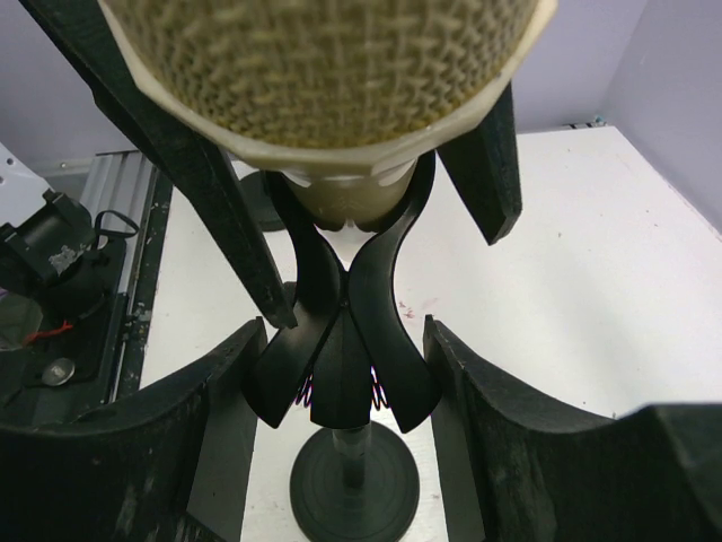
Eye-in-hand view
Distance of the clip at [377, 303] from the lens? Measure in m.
The clip at [377, 303] sits about 0.114 m away.
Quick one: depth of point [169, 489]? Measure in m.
It's 0.072 m away.
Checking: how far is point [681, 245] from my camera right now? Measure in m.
Somewhere near 0.558 m.
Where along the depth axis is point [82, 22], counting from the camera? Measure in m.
I'd say 0.063 m.
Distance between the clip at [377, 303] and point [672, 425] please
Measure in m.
About 0.082 m.
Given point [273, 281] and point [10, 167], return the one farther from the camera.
Point [10, 167].
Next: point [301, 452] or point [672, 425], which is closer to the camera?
Point [672, 425].
